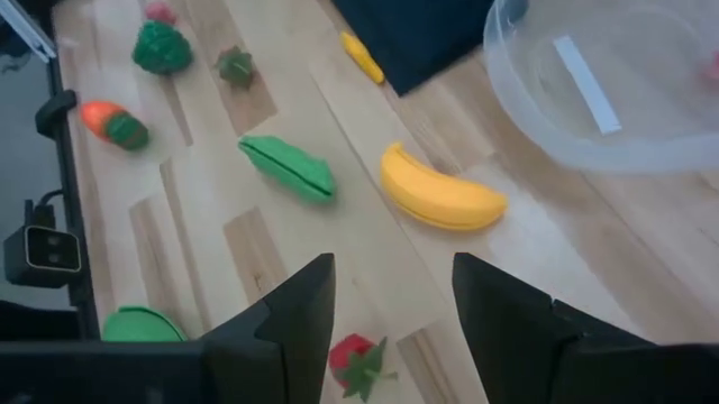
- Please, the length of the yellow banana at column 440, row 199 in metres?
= 0.086
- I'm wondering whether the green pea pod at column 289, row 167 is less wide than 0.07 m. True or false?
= true
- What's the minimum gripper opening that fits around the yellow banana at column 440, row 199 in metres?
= 0.035
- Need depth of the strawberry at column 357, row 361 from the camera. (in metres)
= 0.225
